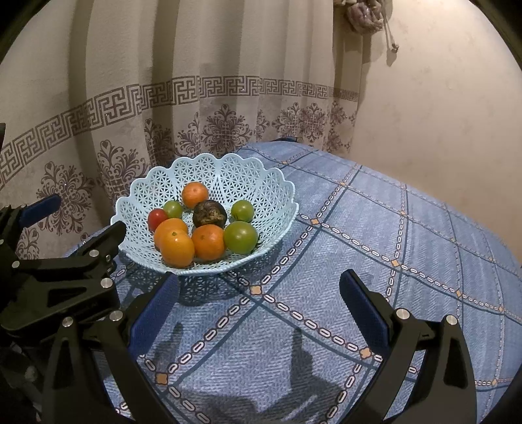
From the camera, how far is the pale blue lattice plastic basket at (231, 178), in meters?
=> Around 0.297m.
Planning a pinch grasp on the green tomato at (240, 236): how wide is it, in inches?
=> I'd put it at 1.3in.
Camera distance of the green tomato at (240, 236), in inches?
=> Depth: 7.4in.
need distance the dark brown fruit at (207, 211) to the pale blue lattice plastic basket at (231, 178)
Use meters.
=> 0.091m
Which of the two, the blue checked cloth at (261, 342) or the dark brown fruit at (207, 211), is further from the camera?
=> Probably the dark brown fruit.
